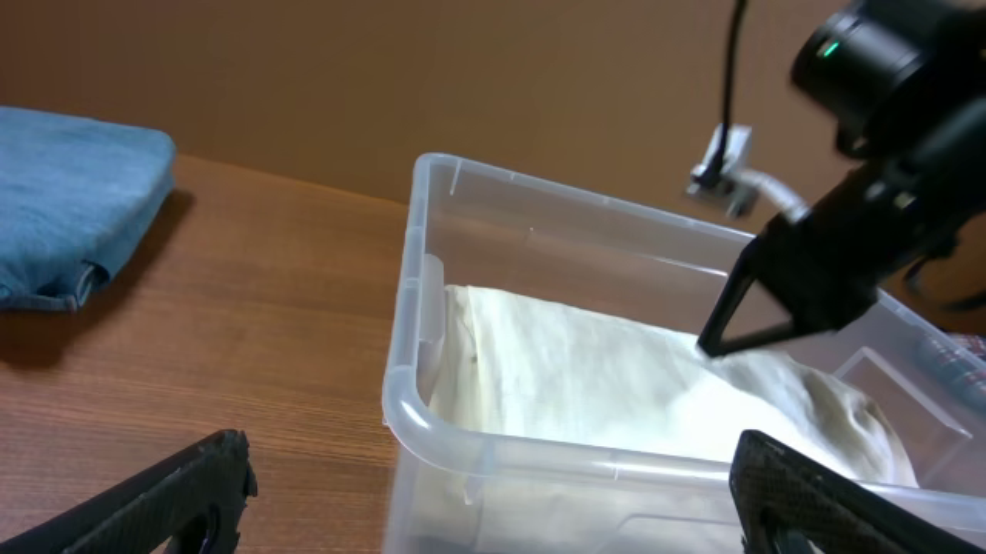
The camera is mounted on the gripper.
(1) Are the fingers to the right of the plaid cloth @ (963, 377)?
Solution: No
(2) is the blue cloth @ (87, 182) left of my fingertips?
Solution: Yes
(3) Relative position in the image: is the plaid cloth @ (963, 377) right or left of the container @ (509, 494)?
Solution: Right
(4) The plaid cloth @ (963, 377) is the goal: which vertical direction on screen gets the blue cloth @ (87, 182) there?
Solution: Down
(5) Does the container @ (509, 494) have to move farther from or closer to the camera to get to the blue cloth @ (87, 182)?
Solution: Farther
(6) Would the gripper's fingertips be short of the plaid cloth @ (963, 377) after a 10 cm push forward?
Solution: Yes
